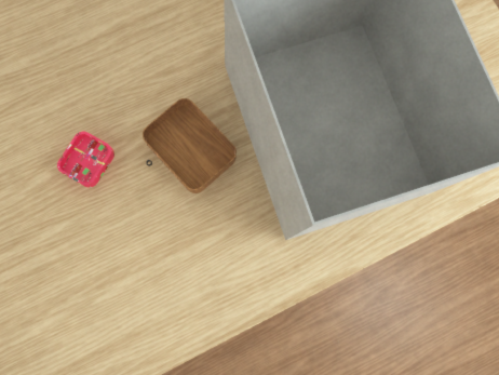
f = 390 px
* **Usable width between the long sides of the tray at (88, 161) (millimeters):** 63
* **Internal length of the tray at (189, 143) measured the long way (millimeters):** 141
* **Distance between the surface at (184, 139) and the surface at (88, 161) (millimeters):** 174
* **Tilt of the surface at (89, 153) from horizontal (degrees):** 0
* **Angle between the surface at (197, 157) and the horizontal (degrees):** 0
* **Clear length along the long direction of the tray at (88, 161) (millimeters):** 74
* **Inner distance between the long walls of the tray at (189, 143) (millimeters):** 105
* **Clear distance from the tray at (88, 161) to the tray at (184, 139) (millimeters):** 59
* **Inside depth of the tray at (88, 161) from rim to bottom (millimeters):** 14
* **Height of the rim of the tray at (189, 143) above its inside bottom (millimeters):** 27
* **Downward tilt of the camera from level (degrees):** 77
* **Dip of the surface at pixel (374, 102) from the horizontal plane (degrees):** 0
